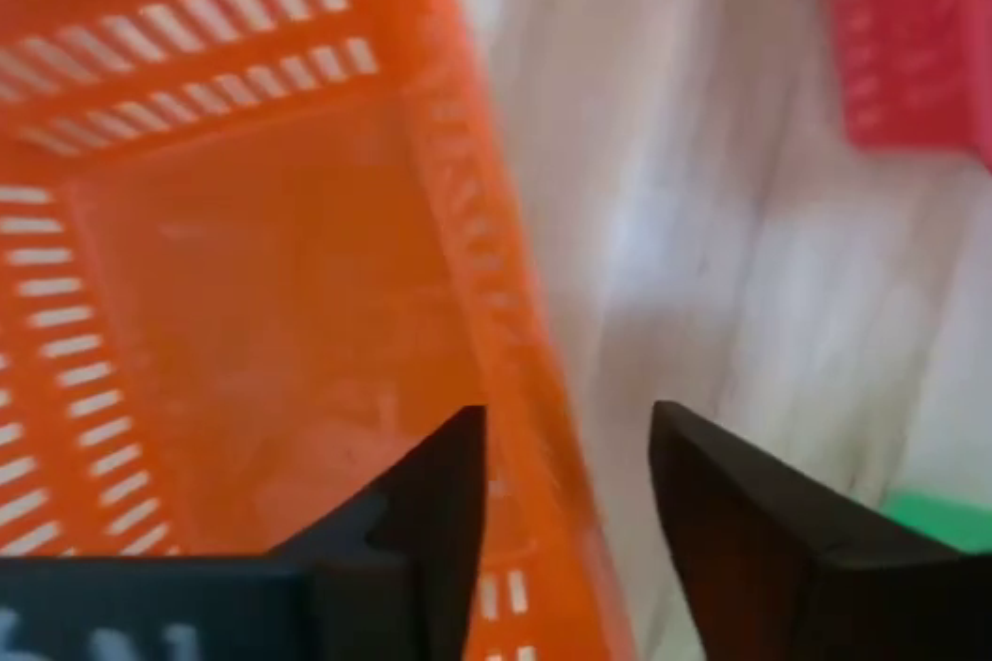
> Is the orange basket at (x=217, y=297) inside 8 inches of the manipulator's finger tips?
[a] Yes [b] No
a
> Is the red basket at (x=968, y=59) inside 2.2 inches of the manipulator's finger tips?
[a] Yes [b] No
b
